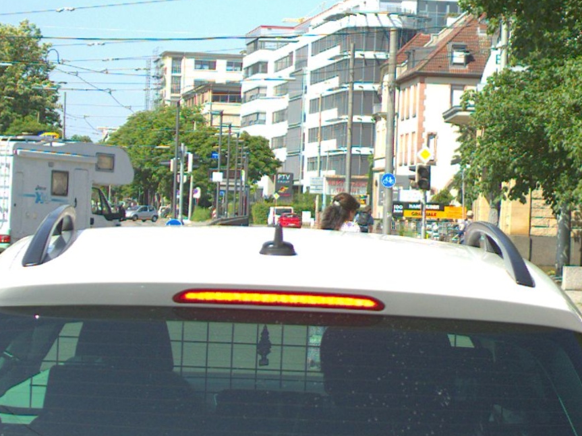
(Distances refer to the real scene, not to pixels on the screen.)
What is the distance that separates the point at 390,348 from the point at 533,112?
1883 inches

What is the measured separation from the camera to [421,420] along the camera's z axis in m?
3.82

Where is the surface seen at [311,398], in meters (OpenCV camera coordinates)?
(0.03, 0.29, 3.77)

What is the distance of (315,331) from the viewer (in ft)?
13.1

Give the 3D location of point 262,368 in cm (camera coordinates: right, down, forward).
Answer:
(-5, 26, 394)

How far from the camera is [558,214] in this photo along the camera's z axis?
193 feet

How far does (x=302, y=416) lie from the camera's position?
3.71 m

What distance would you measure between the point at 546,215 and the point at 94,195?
1253cm

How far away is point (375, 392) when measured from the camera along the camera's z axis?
3782mm

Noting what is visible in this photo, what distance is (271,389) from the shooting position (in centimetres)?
375

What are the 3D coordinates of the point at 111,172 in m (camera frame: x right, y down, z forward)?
(-4.13, -1.05, 53.30)

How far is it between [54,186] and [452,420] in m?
48.3

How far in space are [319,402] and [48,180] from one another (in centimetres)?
4779

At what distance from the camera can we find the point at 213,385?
3787mm

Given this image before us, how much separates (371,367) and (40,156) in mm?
47463

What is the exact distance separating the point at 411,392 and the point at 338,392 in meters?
0.12

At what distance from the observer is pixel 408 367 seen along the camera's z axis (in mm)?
3898

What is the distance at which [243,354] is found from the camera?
3.88 metres
